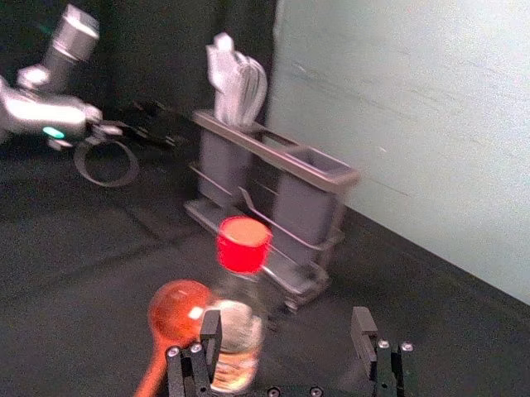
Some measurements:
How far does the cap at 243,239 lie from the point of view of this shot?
approx. 18.8 cm
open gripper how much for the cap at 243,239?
approx. 3.1 cm
